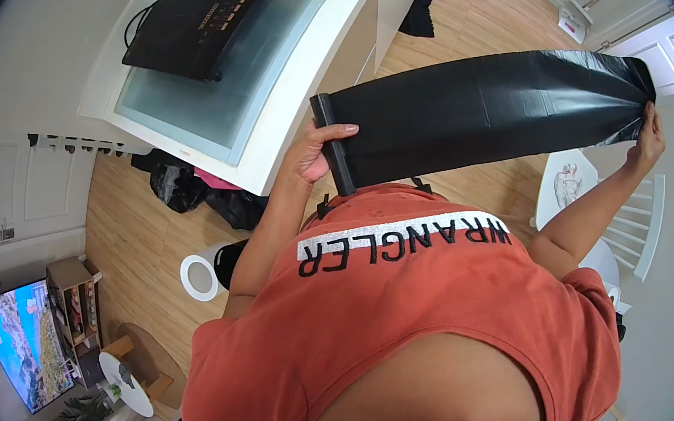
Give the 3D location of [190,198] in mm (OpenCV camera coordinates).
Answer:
(-742, -64, 1167)

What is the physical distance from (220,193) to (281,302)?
1.051m

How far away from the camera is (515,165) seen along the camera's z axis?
111.7cm

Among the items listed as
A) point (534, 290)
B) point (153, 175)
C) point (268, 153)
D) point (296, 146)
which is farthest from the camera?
point (153, 175)

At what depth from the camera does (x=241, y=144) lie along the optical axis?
0.433m

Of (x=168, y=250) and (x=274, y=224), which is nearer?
(x=274, y=224)

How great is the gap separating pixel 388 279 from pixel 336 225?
80 millimetres

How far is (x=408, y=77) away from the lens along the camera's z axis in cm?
41.2

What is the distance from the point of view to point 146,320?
4.933ft

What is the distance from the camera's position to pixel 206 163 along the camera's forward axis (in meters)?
0.442

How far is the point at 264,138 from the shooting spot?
0.427 meters

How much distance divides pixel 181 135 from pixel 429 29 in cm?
139.2

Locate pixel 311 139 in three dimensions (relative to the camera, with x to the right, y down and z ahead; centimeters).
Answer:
(-3.2, -9.1, 32.4)

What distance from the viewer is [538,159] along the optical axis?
1.125m

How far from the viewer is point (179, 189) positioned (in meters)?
1.178

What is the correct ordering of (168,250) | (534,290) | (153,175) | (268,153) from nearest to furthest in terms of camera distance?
(534,290) < (268,153) < (153,175) < (168,250)

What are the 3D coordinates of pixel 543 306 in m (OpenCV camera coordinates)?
(0.135, 0.062, 0.120)

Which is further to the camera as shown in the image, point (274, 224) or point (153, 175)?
point (153, 175)

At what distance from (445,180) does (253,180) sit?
1.033 metres

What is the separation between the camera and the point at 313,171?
347mm

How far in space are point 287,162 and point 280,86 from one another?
177mm

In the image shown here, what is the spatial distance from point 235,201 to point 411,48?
1.207m
